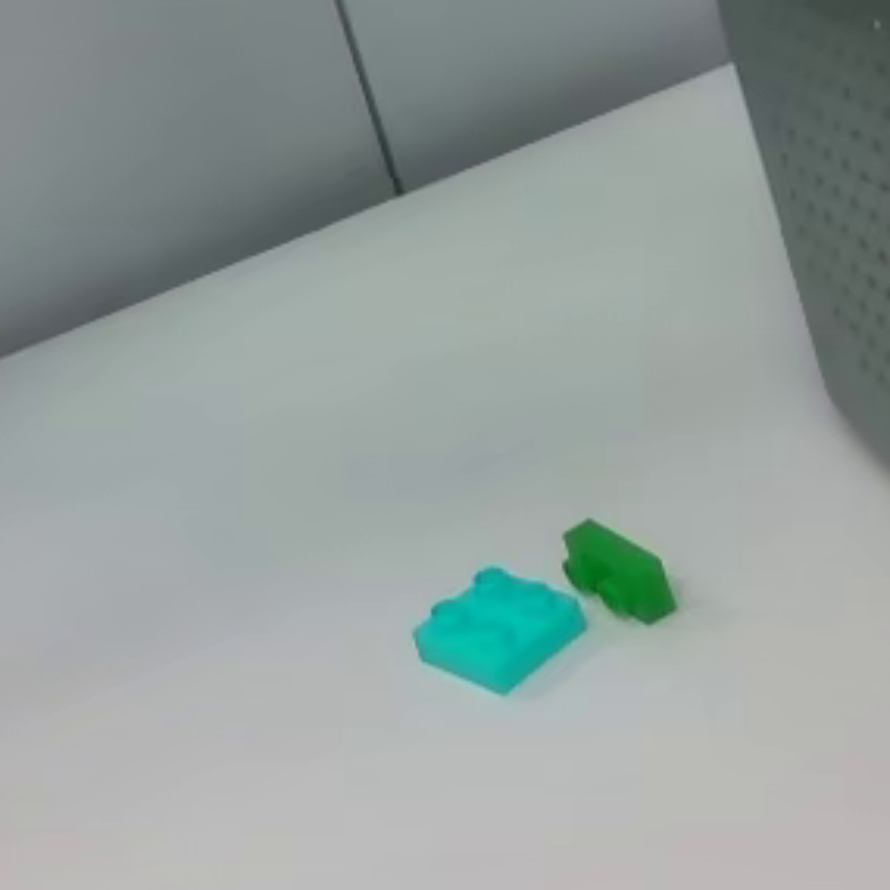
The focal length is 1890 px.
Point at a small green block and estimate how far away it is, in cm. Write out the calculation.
Pixel: (619, 569)
Edges: (562, 536), (672, 609)
Apparent size = sqrt((672 - 562)**2 + (609 - 536)**2) = 132 px
Actual size ~ 3.5 cm
Depth = focal length * actual size / apparent size = 1890 * 3.5 / 132 = 50.1 cm
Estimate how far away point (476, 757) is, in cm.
45.6
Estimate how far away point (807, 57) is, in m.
0.444
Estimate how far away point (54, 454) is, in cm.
70.8
